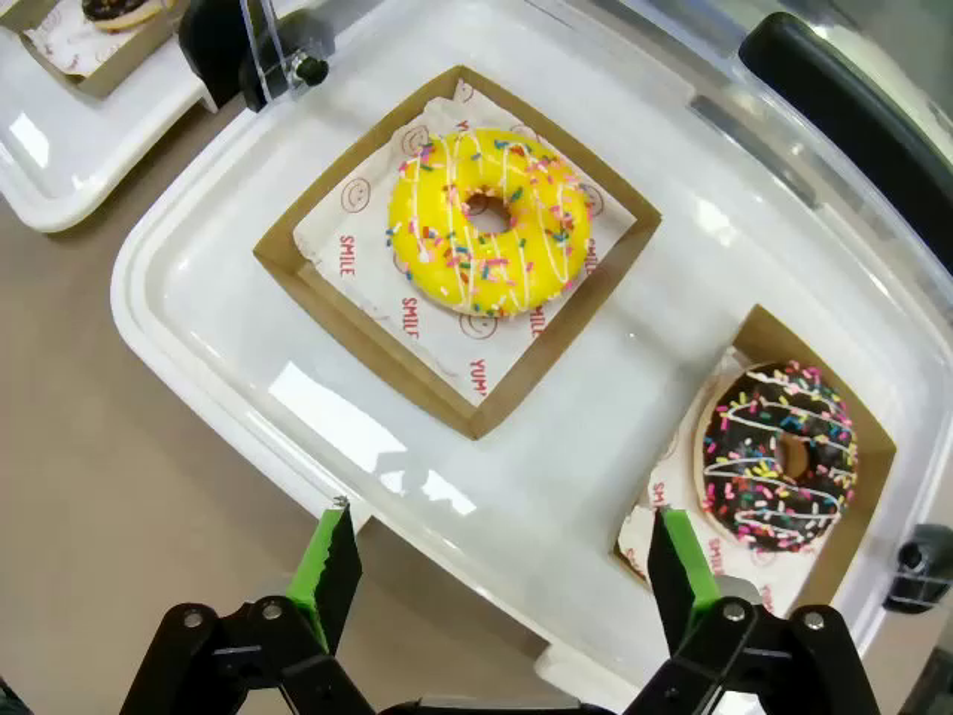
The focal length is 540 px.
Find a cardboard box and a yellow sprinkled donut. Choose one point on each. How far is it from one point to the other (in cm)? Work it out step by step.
Cardboard box: pixel (338, 316), depth ≈ 24.2 cm
Yellow sprinkled donut: pixel (481, 274), depth ≈ 22.7 cm
Gap across the image ≈ 6.8 cm
Depth gap = 24.2 − 22.7 = 1.5 cm
Total distance = √(gap across the image² + depth gap²) = √(6.8² + 1.5²) = 7.0 cm
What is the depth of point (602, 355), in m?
0.262
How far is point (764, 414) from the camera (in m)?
0.229
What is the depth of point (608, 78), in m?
0.291
